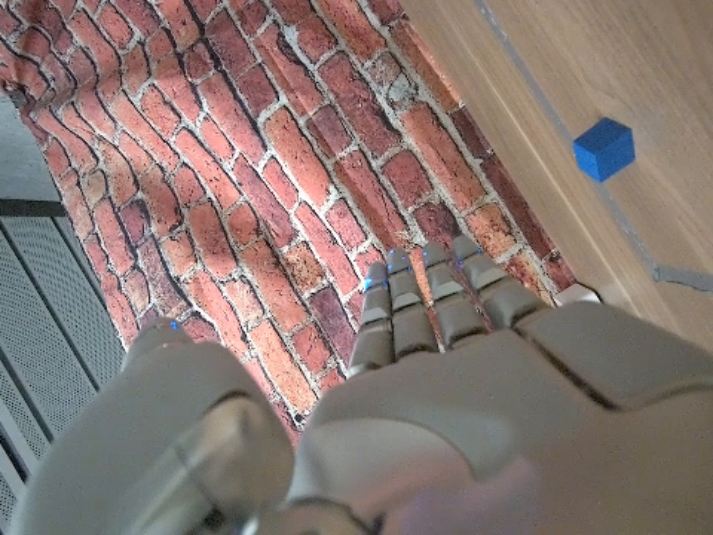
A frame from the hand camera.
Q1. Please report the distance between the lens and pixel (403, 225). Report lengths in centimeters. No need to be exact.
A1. 57 cm

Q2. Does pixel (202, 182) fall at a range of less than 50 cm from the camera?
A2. no

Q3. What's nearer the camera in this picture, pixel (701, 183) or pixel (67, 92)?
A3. pixel (701, 183)

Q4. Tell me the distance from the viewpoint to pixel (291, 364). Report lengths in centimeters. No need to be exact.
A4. 66 cm

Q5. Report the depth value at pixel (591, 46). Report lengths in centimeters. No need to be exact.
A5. 21 cm

